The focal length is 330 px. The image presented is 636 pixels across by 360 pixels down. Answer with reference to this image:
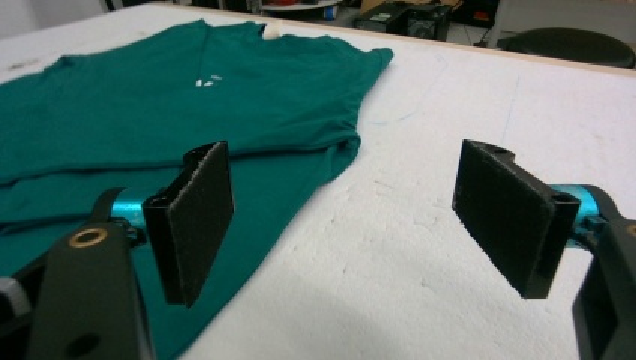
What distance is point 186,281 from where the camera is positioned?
0.079 meters

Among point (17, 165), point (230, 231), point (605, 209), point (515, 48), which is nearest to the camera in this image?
point (605, 209)

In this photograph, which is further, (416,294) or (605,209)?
(416,294)

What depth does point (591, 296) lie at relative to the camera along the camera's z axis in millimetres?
72

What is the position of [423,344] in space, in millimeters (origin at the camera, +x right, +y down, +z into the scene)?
(45, 69, 136)

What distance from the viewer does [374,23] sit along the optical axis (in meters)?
1.431

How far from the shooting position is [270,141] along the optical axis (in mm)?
226

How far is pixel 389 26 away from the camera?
143.8 centimetres

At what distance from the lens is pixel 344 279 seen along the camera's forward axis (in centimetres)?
16.1

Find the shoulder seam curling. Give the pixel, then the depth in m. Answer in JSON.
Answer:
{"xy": [341, 141], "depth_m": 0.234}

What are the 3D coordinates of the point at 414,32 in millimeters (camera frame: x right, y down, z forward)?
(467, -708, 1546)

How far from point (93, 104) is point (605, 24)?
1.694 m

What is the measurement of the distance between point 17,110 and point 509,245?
15.54 inches

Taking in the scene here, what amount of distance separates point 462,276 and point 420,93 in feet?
0.645

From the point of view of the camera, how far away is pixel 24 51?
43.2cm

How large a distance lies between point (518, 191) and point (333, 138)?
156 mm

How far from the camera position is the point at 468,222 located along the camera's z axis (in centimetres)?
10.8

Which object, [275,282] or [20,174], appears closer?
[275,282]
